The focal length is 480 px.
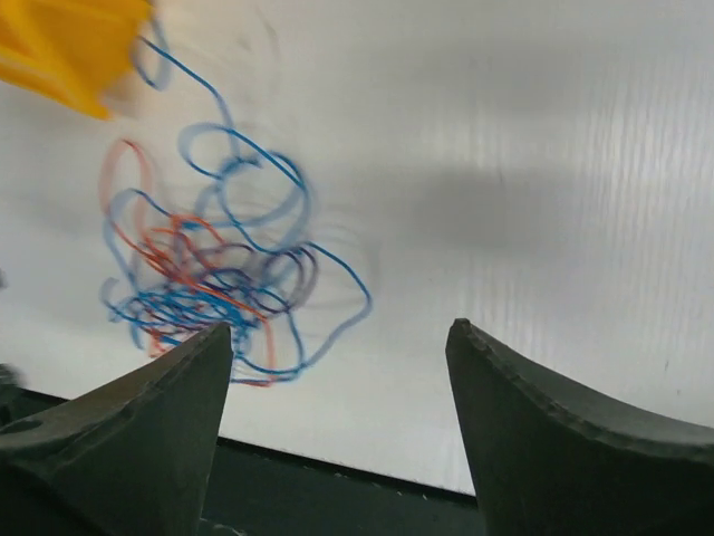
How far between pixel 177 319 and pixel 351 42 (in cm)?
19.0

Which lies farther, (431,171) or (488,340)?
(431,171)

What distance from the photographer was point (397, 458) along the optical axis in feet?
0.881

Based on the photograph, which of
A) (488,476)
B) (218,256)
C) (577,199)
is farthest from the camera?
(218,256)

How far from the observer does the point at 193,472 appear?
0.354 feet

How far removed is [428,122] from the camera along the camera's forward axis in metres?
0.220

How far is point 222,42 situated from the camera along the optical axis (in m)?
0.242

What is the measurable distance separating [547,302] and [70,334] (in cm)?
31.1

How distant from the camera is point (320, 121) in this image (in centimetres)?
23.6

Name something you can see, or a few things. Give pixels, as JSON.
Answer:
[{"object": "cables", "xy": [205, 269]}]

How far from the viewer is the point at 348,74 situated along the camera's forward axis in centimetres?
22.6

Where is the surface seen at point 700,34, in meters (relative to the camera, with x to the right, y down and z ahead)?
(0.127, -0.086, 0.181)

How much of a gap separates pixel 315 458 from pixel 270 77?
21.6 cm

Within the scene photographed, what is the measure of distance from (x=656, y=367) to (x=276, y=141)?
0.678 feet

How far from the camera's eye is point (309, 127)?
23.9 centimetres

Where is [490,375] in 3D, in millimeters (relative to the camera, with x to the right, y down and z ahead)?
(29, 24, 107)

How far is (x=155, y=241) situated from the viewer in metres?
0.287

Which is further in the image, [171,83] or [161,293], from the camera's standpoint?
[161,293]
